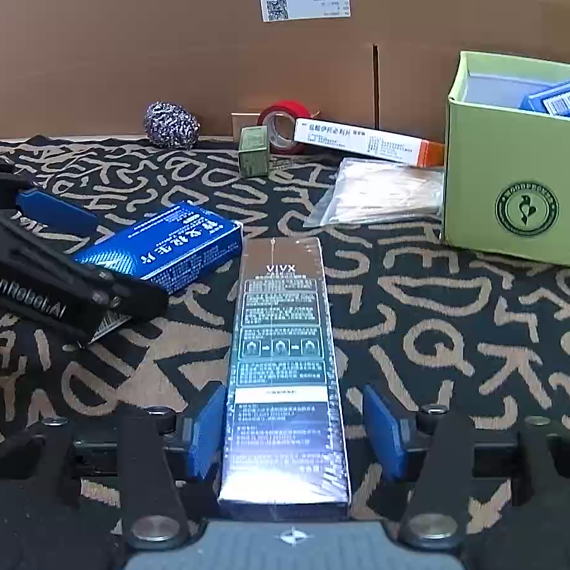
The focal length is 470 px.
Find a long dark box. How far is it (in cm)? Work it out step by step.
Position in the image: (284, 355)
Opposite edges: (228, 372), (337, 375)
Span in pixels = sqrt((337 - 228)^2 + (375 - 372)^2) = 109 px
Actual span ≈ 3.3 cm
Depth = focal length * actual span / span in pixels = 470 * 3.3 / 109 = 14.2 cm
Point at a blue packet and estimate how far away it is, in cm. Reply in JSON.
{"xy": [562, 102], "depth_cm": 27.5}
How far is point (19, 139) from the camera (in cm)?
54.2
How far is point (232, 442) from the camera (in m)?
0.120
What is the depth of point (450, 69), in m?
0.359
